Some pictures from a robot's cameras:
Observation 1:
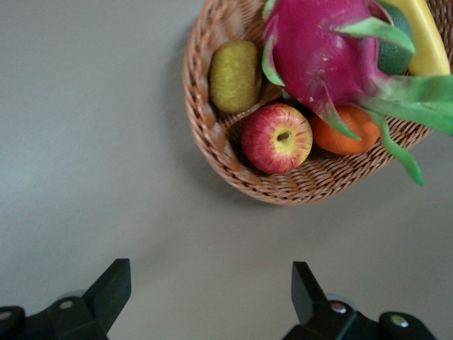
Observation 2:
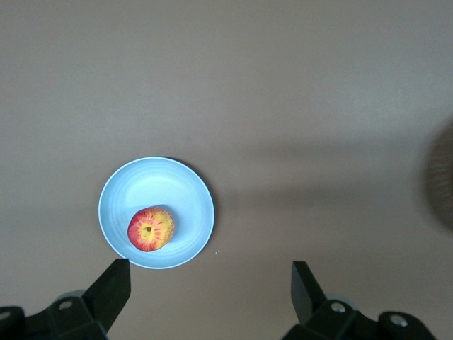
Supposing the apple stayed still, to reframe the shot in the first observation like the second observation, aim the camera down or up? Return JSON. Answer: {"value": "up"}
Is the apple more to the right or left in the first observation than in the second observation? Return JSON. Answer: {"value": "right"}
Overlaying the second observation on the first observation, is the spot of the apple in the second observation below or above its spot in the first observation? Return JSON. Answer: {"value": "below"}
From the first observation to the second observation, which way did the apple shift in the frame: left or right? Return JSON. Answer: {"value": "left"}
